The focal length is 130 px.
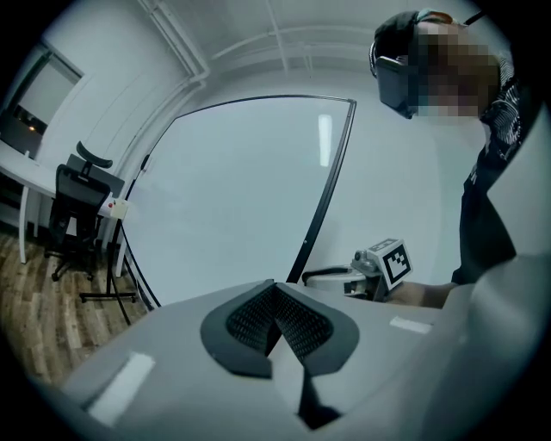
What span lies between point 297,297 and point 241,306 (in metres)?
0.036

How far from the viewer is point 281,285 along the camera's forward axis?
0.095 m

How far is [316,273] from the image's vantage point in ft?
0.736

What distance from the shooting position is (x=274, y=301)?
0.309 ft

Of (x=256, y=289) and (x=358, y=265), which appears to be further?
(x=358, y=265)

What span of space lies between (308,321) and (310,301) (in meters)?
0.013

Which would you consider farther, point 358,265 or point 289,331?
point 358,265

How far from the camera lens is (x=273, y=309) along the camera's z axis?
0.094 metres

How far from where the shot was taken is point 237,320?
61mm

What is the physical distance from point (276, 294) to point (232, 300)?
0.036 meters

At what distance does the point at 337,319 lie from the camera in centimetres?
5.3

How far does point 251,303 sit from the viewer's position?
7.4 cm

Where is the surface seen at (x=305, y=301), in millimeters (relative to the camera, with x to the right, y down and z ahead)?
(17, 51, 71)

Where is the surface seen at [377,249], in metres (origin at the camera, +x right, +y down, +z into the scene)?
(0.186, 0.056, 0.203)

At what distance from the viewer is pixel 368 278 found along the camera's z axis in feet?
0.603
